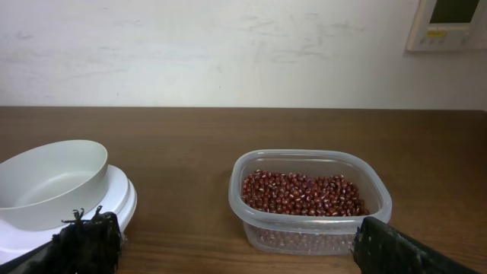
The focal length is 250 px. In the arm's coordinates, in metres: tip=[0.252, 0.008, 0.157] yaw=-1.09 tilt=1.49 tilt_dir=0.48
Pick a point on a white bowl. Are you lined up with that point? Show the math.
White bowl: pixel (53, 183)
Spot straight below the gripper: below the image
Gap right in the image ≈ -0.243 m
Gap up in the image ≈ 0.176 m
Image right, in the arm's axes = (cos(yaw), sin(yaw)) = (cos(-1.09), sin(-1.09)) = (0.462, -0.887)
Image up, in the arm's axes = (-sin(yaw), cos(yaw)) = (0.887, 0.462)
Move = gap right * image right + gap up * image up = -0.243 * (0.462, -0.887) + 0.176 * (0.887, 0.462) = (0.044, 0.297) m
Target = tip + move = (0.252, 0.008) + (0.044, 0.297) = (0.296, 0.305) m
Distance to move = sqrt(0.044^2 + 0.297^2) = 0.300 m
Lined up (within 0.02 m)? 0.300 >= 0.02, so no
